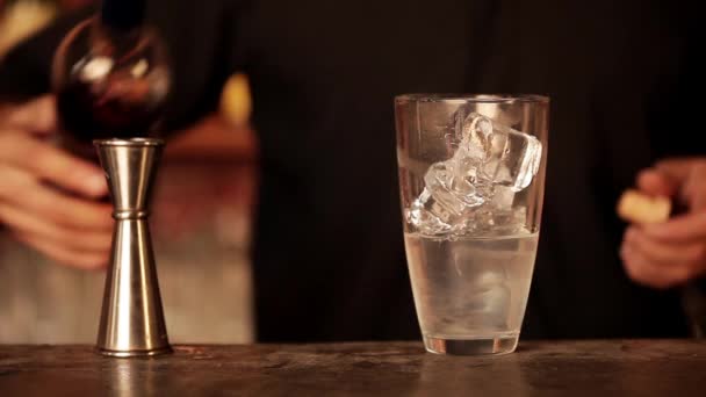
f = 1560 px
| larger physical object the glass rim or the stainless steel jigger | The stainless steel jigger. |
| depth of the stainless steel jigger | 88.7 centimetres. |
| the glass rim depth value | 84.7 centimetres. |
| the jigger base depth value | 87.5 centimetres. |
| length (the jigger base) | 4.1 centimetres. |
